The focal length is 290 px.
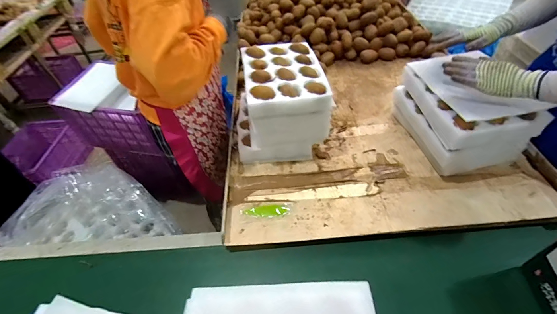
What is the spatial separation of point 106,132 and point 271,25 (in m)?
0.882

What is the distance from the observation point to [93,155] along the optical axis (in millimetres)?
1923

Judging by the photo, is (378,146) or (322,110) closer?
(322,110)

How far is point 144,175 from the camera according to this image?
5.088 ft

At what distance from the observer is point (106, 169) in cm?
135.2

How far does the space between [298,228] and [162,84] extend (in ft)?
1.495

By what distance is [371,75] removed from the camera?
43.15 inches

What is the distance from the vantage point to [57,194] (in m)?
1.232

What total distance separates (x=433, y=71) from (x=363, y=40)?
0.492 metres

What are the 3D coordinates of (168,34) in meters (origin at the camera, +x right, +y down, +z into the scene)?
(-0.217, -0.241, 0.562)

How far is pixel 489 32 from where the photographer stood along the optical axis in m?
0.698

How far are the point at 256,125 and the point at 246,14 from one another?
90.9 centimetres

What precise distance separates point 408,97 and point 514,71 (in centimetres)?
24.8

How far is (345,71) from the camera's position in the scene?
3.703ft

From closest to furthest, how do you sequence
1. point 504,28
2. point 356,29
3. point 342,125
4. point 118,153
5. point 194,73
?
point 194,73 → point 504,28 → point 342,125 → point 356,29 → point 118,153

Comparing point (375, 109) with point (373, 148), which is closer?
point (373, 148)

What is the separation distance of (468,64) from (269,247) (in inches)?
24.92

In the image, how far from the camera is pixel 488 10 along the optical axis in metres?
1.653

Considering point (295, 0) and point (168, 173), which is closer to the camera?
point (295, 0)

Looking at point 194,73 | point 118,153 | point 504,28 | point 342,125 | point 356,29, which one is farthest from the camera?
point 118,153

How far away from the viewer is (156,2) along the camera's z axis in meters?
0.556

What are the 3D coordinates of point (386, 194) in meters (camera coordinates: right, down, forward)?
(0.283, 0.097, 0.746)

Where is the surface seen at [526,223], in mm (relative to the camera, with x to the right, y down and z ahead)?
(575, 154, 662)
